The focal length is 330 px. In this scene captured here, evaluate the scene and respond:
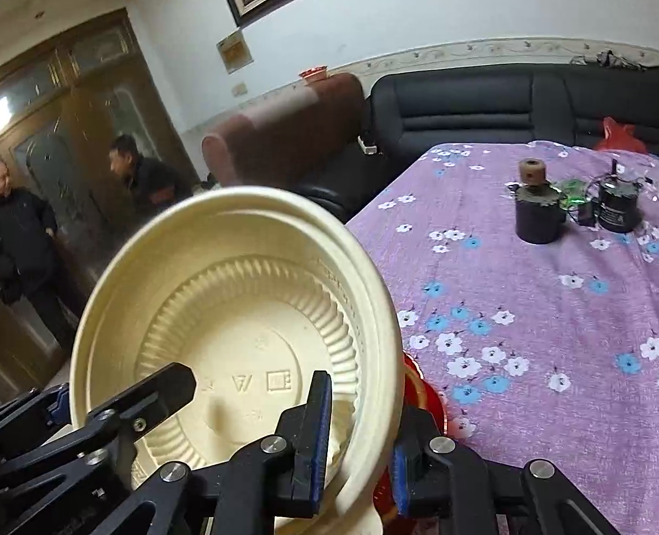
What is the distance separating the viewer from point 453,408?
223 mm

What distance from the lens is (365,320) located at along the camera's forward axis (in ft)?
0.314

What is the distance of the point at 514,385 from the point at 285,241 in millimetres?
208

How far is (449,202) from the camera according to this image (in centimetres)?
46.2

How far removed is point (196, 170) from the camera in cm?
315.2

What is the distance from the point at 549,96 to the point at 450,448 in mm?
1475

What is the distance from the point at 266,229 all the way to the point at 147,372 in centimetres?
9.6

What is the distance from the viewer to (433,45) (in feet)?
4.457

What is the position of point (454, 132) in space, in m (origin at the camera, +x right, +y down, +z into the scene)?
(0.546, -0.614, 1.317)

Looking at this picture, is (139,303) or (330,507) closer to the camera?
(330,507)

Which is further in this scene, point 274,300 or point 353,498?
point 274,300

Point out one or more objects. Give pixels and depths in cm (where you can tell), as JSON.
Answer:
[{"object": "bench", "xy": [596, 352], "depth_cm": 20.3}, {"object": "red plate", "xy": [429, 403]}]

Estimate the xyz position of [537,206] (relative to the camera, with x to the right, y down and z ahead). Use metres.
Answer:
(0.230, -0.073, 0.312)

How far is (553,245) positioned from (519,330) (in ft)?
0.459

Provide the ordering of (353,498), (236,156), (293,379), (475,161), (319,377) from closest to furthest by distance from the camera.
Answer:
(353,498) < (319,377) < (293,379) < (475,161) < (236,156)

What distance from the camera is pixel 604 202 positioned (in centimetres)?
30.1

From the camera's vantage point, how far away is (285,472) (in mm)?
68

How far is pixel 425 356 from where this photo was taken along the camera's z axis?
27.2 centimetres
